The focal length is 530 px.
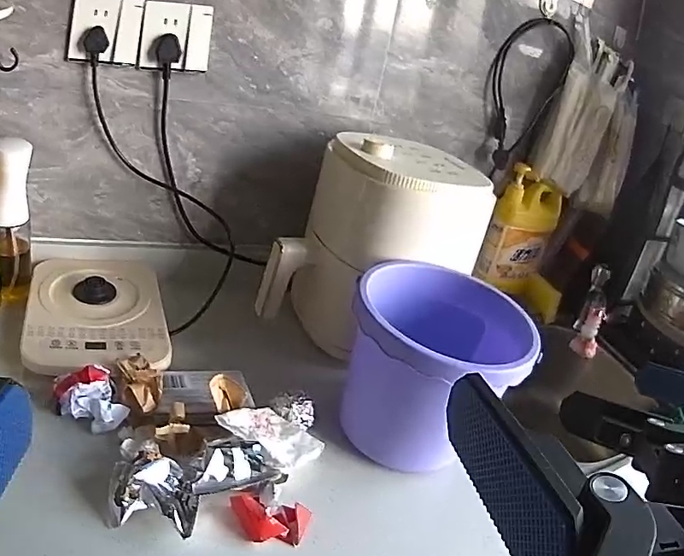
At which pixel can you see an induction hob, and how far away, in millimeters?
[96,315], 570 millimeters

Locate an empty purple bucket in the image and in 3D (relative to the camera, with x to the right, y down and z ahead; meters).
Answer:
[433,363], at (0.078, 0.071, 0.434)

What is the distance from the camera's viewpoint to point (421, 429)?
482 mm

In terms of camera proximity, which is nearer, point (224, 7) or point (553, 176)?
point (224, 7)

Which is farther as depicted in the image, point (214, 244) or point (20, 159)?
point (214, 244)

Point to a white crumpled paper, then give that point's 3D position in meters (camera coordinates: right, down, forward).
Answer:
(267,434), at (-0.066, 0.147, 0.476)

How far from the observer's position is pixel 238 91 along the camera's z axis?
64.8 centimetres

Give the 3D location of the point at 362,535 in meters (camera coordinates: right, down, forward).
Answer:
(0.028, 0.236, 0.444)

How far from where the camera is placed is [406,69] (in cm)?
73.2

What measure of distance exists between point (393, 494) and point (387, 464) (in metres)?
0.04

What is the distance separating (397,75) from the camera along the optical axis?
0.73 m

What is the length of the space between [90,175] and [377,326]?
430 millimetres

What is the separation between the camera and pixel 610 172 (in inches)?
35.13

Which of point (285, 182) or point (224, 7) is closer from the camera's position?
point (224, 7)

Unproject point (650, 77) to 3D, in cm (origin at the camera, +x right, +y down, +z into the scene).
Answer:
(64.5, -37.5, 87.6)

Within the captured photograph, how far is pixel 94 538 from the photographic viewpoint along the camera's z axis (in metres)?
0.36

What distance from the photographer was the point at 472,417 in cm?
11.0

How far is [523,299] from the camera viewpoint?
95.2 cm

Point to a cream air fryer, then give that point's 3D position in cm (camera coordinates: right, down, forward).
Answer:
(391,234), at (5.6, -4.8, 58.3)

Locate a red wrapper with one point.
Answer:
(267, 520)

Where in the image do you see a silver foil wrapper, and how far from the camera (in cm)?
[152,486], 38.2 cm

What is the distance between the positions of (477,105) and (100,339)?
66.7cm

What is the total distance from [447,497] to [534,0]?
75.6cm
